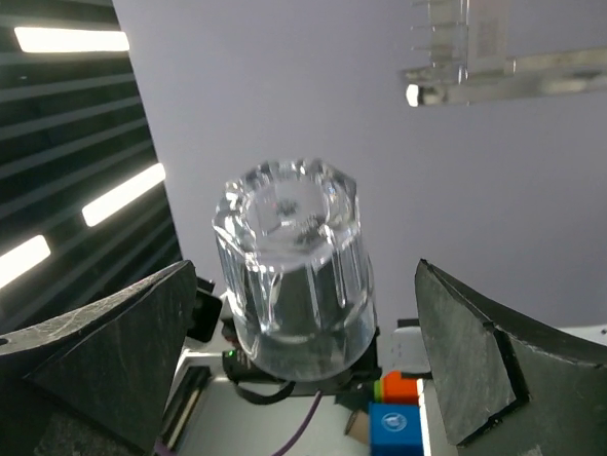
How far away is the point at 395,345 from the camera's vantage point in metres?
0.56

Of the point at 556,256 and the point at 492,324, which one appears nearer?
the point at 492,324

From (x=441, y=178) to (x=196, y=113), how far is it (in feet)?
1.48

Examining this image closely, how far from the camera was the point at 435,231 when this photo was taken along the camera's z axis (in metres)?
0.75

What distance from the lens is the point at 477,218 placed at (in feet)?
2.39

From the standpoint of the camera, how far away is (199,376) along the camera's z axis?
11.289ft

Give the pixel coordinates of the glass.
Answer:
[296,272]

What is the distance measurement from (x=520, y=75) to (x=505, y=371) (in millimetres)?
366

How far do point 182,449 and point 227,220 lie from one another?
3.50m

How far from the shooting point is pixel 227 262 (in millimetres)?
177

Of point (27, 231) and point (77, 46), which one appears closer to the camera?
point (27, 231)

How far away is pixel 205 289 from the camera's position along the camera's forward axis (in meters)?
0.35

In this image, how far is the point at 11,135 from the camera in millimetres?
1852

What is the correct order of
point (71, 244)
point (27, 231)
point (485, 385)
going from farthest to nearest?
point (71, 244), point (27, 231), point (485, 385)

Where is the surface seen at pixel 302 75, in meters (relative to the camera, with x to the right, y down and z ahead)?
(-0.002, -0.253, 0.663)

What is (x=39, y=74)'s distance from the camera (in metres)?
2.02

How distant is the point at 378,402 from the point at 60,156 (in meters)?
2.41

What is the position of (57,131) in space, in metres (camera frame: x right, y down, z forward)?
(-1.272, -0.496, 2.101)
